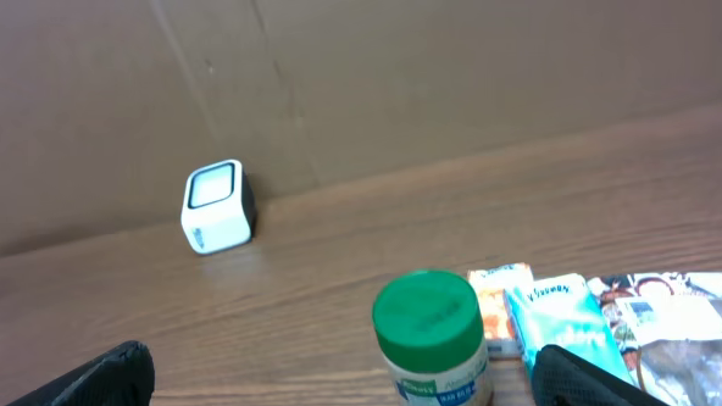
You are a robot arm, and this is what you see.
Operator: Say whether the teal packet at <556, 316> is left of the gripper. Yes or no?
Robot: No
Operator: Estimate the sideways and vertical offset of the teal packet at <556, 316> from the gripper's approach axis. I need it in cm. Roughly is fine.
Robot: Right 13 centimetres / down 9 centimetres
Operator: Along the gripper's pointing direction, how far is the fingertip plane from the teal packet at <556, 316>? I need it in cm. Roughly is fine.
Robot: About 13 centimetres
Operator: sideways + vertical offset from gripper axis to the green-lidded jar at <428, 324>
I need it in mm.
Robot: Right 47 millimetres / down 80 millimetres
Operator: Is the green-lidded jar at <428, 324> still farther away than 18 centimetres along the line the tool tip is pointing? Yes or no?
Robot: No
